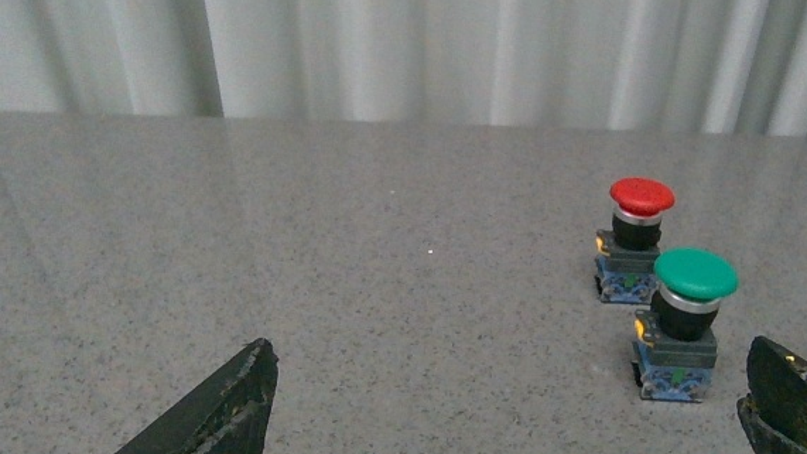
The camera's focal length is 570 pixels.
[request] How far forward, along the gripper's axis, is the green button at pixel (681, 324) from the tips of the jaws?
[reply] The green button at pixel (681, 324) is 5.2 inches ahead.
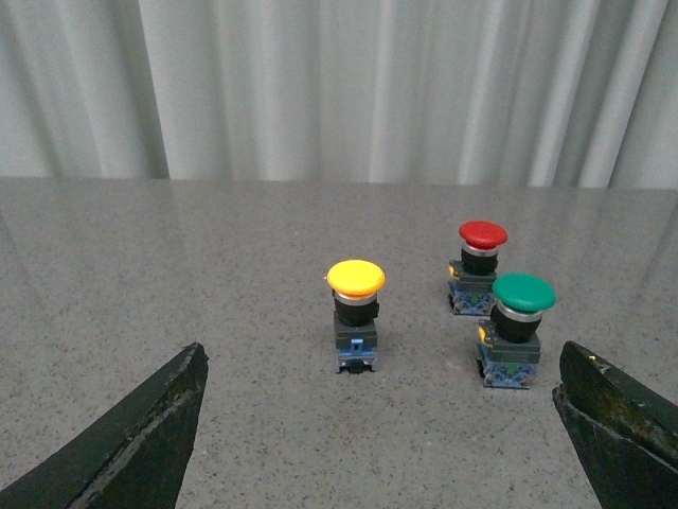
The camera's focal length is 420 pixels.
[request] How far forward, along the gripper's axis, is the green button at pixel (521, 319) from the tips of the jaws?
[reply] The green button at pixel (521, 319) is 5.1 inches ahead.
